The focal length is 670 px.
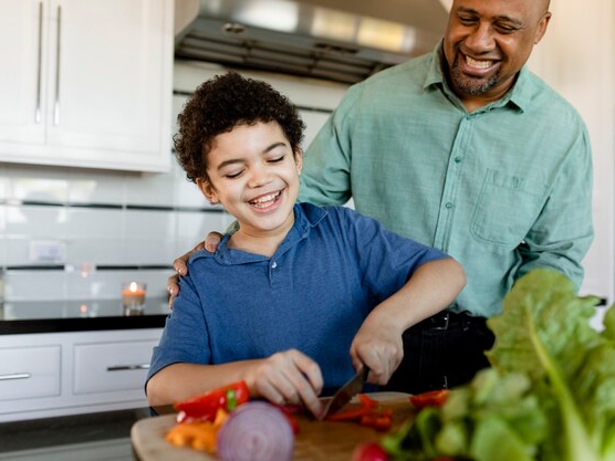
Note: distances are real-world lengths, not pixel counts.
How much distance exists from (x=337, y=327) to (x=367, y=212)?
0.43 m

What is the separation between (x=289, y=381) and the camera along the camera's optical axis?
0.80 metres

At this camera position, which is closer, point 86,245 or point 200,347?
point 200,347

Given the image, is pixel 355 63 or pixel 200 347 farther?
pixel 355 63

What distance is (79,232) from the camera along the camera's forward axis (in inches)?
99.2

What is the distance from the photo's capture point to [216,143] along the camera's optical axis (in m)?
1.05

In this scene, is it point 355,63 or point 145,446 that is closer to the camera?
point 145,446

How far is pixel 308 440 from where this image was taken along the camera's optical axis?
0.73 m

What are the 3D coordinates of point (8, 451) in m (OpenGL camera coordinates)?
(-0.78, -0.58, -1.76)

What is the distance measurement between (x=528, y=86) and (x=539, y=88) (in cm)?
4

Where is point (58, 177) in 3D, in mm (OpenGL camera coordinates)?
(-922, 196, -2491)

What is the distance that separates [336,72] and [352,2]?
47 centimetres

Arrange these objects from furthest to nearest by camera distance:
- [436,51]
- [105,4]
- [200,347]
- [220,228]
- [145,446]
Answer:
[220,228]
[105,4]
[436,51]
[200,347]
[145,446]

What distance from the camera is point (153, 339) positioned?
215 centimetres

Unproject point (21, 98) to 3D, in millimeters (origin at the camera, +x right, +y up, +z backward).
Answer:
(-934, 430, -2202)

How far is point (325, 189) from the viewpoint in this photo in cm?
149

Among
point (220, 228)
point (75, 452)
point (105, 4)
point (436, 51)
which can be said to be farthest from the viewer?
point (220, 228)

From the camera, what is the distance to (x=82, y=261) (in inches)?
99.3

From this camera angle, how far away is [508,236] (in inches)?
54.1

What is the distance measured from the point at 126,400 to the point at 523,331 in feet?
5.82

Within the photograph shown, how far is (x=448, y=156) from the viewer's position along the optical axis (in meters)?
1.39

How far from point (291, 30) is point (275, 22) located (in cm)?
6

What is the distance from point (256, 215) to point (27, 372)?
1260 mm
